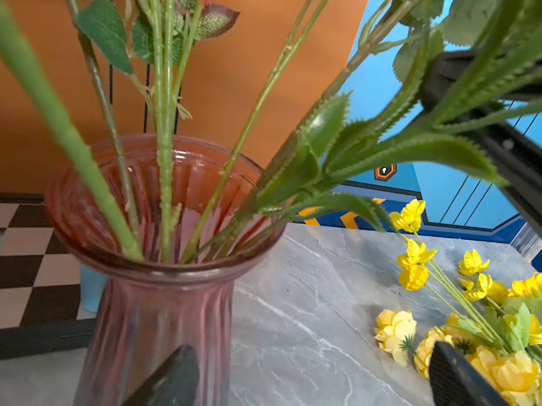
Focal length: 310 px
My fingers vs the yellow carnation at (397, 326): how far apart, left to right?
Right by 9.4 cm
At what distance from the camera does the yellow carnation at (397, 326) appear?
35.5 cm
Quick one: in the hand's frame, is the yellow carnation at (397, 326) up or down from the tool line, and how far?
Down by 20.9 cm
